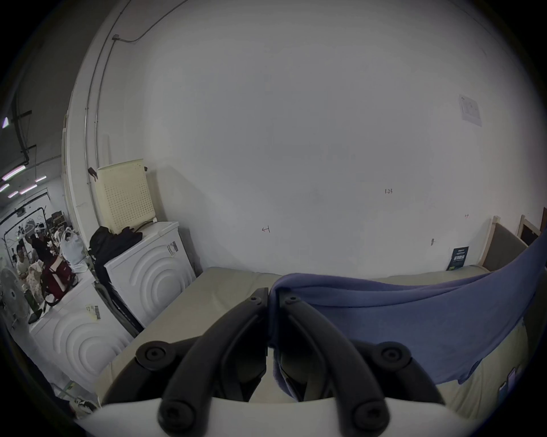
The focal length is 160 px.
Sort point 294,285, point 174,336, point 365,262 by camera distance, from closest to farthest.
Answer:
point 294,285, point 174,336, point 365,262

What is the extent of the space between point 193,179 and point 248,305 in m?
1.035

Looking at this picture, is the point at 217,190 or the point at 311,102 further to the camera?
the point at 217,190

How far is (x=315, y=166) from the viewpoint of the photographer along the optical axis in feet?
2.322

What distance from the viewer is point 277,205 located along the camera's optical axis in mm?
830

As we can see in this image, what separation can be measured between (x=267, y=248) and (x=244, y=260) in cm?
20.6

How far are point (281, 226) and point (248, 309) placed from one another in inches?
31.07

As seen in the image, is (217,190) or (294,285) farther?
(217,190)

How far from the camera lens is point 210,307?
2.229 ft

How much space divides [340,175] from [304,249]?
43.1cm

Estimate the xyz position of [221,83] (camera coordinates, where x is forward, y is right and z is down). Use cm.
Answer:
(66.7, -29.1, -75.9)

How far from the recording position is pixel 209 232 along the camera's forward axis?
1.048m

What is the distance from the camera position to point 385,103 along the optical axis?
0.497 m

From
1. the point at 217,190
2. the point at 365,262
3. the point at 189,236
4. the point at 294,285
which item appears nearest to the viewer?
the point at 294,285

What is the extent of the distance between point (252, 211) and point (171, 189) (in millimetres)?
676

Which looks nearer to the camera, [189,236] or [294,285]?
[294,285]

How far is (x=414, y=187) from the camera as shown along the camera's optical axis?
0.579m

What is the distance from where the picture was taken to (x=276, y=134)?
707 millimetres

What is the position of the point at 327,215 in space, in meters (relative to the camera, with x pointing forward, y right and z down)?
(0.770, 0.264, -0.016)

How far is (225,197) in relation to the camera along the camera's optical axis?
0.911 meters

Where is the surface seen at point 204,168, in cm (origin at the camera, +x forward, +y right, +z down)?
(88.7, -41.8, -30.3)

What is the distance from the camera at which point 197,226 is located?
1.070 meters

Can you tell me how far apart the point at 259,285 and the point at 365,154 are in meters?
0.844
